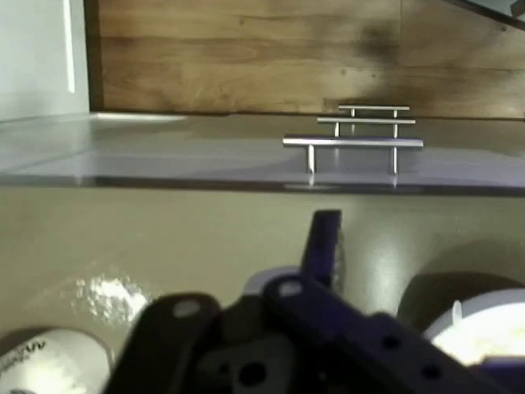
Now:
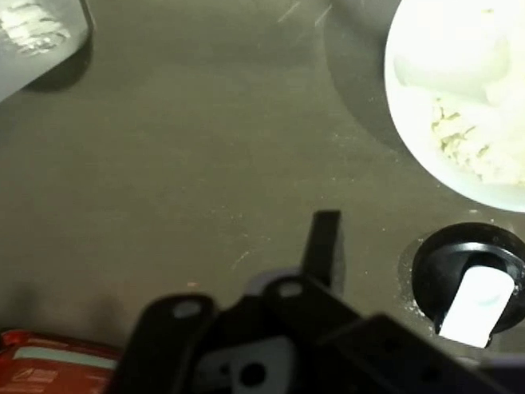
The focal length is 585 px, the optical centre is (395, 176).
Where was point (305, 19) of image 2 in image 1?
hidden
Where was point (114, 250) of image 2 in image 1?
out of view
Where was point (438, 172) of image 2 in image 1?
out of view
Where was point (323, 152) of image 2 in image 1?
out of view
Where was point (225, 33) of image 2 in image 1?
hidden
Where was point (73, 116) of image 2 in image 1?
out of view
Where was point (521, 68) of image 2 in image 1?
out of view
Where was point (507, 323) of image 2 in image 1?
out of view
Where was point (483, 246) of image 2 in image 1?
out of view
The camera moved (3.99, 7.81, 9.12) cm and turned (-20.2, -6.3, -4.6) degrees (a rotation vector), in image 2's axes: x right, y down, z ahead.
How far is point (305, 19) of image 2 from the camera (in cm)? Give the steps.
In image 1: hidden, so can't triangulate
Depth by eye ~ 37.3 cm
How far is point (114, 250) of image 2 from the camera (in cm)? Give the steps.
In image 1: out of view, so can't triangulate
Depth by eye ~ 49.3 cm
